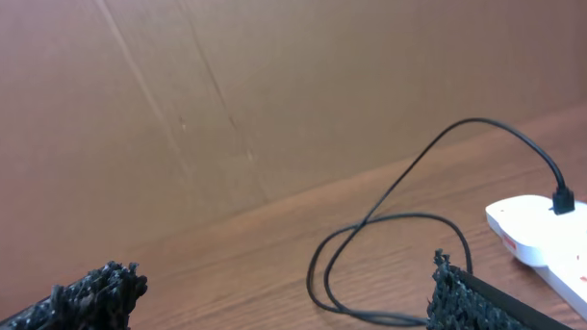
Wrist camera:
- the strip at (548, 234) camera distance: 0.267 metres.
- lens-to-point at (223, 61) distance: 0.578 metres.
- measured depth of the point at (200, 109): 0.614 metres.
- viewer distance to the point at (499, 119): 0.577 metres.
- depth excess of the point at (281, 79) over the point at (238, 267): 0.089 metres.
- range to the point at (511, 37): 0.529 metres.
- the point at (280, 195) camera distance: 0.666 metres.
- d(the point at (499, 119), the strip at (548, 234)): 0.377 metres.
